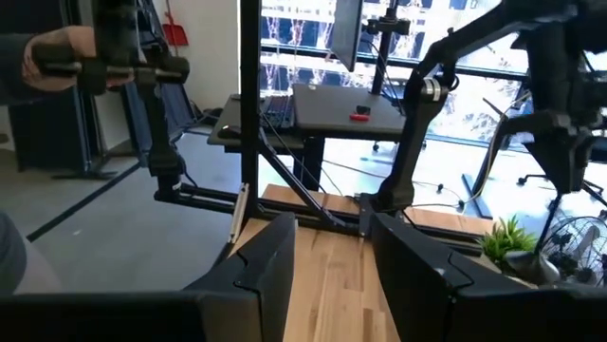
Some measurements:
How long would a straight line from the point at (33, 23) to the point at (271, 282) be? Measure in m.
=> 3.086
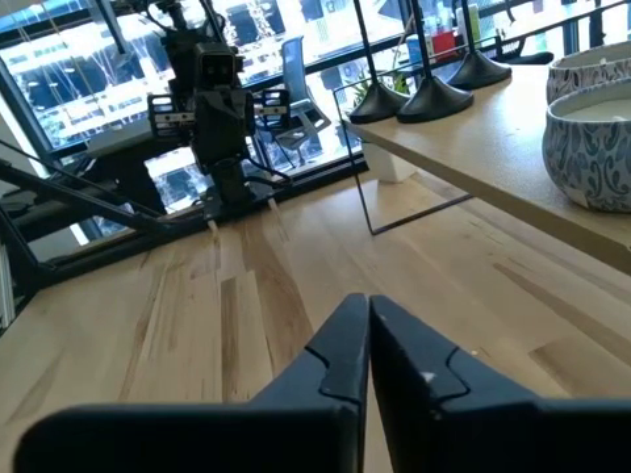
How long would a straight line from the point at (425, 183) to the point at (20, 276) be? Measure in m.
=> 0.666
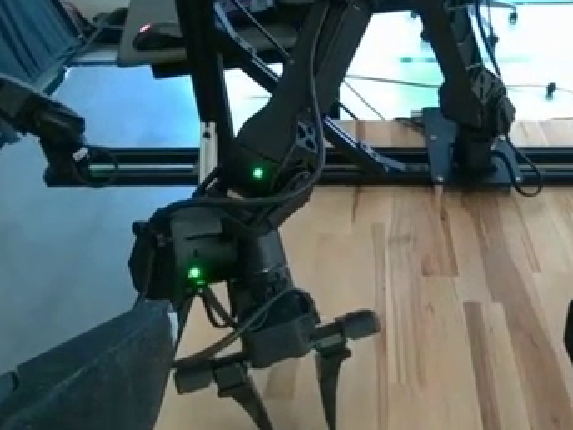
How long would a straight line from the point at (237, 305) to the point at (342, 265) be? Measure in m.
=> 0.241
